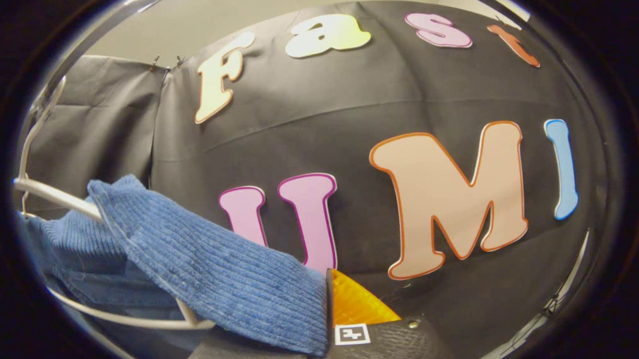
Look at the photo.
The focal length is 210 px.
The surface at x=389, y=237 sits thirty-five centimetres from the camera.
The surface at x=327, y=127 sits forty centimetres from the camera.
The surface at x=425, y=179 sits thirty-two centimetres from the camera.
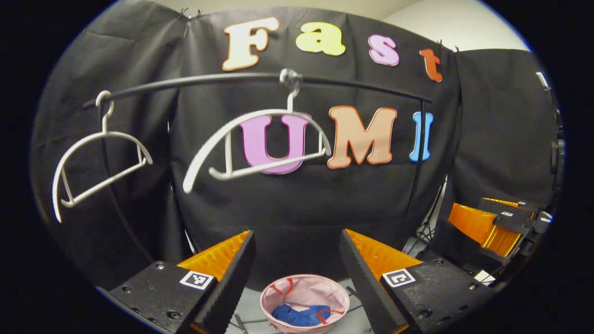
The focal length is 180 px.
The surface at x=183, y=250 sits sixty-eight centimetres from the camera.
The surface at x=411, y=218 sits eighty-one centimetres from the camera.
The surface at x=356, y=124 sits seventy-two centimetres from the camera.
